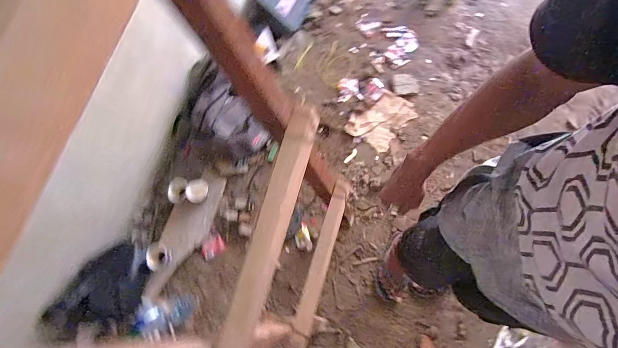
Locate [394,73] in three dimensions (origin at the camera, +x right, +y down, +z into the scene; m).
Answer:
(0.376, -0.441, 1.464)

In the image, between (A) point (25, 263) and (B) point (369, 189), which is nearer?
(A) point (25, 263)

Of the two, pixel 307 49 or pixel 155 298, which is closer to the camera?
pixel 155 298

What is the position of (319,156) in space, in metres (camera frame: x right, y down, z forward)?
(0.042, -0.074, 1.379)

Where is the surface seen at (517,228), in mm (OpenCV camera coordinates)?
(258, 67, 414)

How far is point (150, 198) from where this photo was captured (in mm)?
1302

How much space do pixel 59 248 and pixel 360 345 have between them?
42.47 inches

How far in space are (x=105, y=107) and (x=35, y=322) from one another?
68.6 centimetres

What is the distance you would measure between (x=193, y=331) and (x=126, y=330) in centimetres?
22.0

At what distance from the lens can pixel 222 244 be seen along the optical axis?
1.308 m

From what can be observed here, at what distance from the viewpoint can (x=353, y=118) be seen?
1425 millimetres

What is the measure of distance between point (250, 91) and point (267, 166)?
0.314m

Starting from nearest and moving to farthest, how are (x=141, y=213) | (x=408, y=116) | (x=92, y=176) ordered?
1. (x=92, y=176)
2. (x=141, y=213)
3. (x=408, y=116)

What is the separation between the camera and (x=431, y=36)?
1.498 metres

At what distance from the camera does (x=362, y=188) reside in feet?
4.414

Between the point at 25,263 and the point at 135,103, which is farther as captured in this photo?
the point at 135,103

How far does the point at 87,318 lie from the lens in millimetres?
1080

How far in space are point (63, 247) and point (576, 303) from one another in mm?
1327

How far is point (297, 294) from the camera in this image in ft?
4.086

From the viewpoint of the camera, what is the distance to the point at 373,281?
1268 millimetres

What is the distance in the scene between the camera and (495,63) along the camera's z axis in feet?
4.747

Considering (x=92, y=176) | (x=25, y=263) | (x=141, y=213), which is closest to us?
(x=25, y=263)

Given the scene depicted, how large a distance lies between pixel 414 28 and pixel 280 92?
68.0 centimetres
